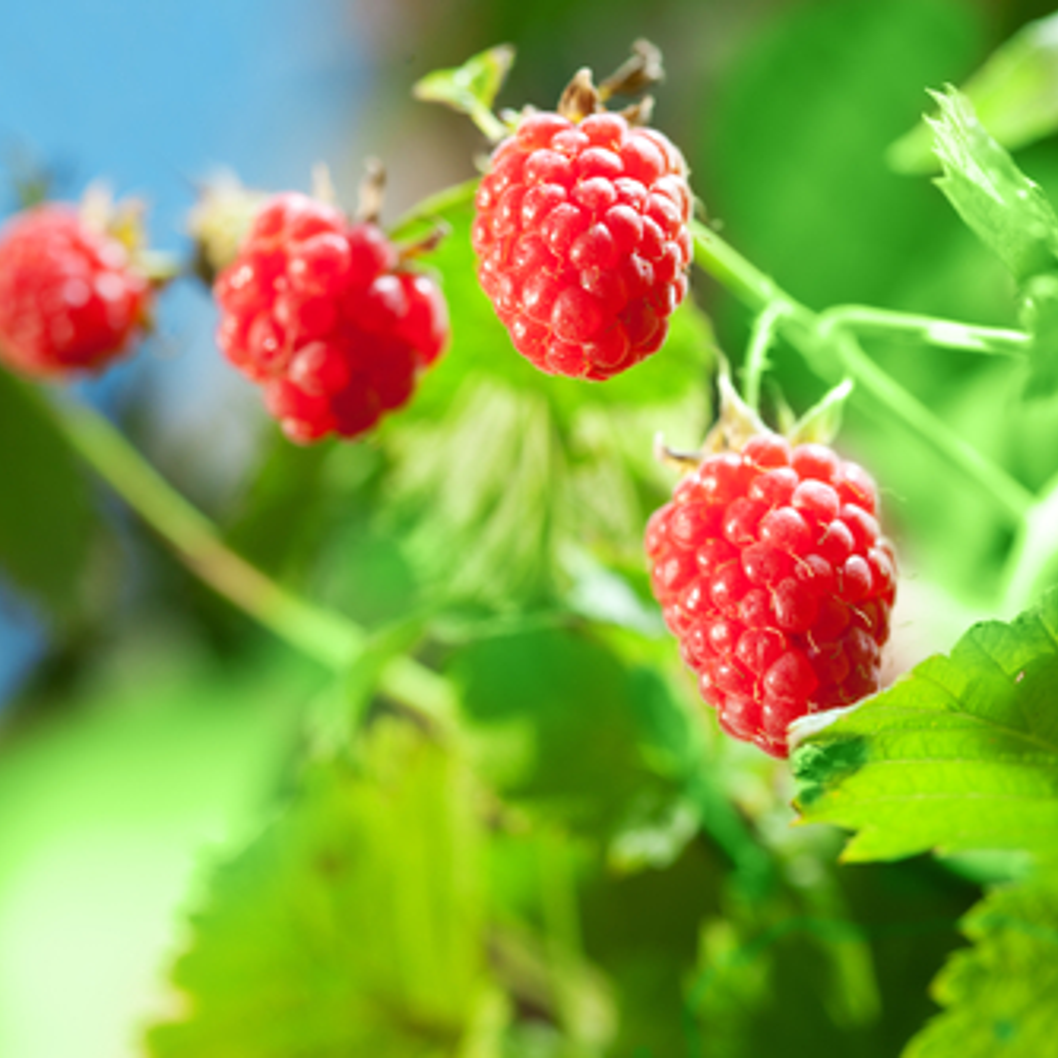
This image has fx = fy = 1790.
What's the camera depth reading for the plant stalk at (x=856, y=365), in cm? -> approximately 14.7 cm
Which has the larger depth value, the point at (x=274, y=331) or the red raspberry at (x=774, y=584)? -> the point at (x=274, y=331)
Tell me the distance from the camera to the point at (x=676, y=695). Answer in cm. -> approximately 19.0 cm
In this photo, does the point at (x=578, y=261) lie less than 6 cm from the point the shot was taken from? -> no
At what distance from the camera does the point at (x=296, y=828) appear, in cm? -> approximately 21.8 cm
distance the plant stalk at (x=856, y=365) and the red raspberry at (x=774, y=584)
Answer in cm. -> approximately 3.7 cm
